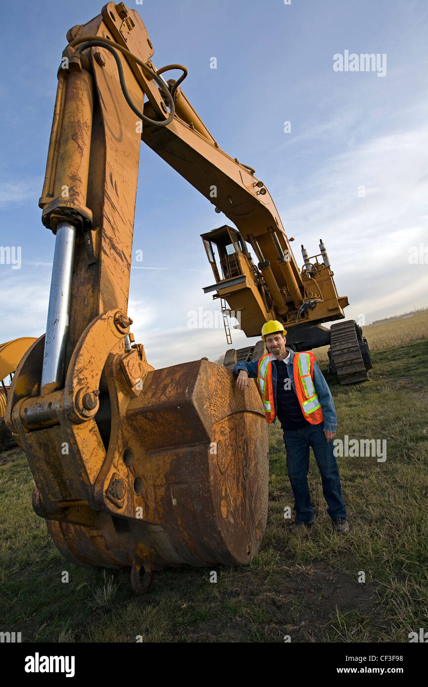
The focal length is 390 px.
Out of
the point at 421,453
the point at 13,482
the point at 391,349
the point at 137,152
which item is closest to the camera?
the point at 137,152

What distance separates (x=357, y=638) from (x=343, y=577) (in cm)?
59

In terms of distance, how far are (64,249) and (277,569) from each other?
8.83 ft

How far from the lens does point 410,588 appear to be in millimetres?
2383

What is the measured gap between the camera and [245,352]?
35.4 ft

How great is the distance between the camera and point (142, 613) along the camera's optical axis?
263 centimetres

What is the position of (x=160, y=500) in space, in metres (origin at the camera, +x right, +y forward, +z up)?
(-0.34, 2.47, -0.99)

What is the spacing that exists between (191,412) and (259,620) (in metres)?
1.34

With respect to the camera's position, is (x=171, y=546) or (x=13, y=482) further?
(x=13, y=482)

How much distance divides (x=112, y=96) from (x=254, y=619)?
3800 mm

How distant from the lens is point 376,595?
243 cm

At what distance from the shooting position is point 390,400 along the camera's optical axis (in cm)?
743

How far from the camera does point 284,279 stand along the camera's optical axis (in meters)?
9.95

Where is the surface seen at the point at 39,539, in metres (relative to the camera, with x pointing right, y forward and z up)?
(-1.95, 4.39, -2.19)

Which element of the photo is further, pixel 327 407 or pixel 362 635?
pixel 327 407

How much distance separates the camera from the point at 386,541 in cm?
292

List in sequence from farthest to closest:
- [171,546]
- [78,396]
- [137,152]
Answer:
[137,152] > [171,546] > [78,396]

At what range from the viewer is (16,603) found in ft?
10.6

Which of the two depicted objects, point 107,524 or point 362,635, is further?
point 107,524

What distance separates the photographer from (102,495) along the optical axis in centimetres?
205

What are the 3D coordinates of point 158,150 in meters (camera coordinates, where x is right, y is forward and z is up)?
(-0.72, 5.10, 2.50)

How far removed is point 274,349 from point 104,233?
71.2 inches

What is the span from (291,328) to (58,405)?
9.14 metres
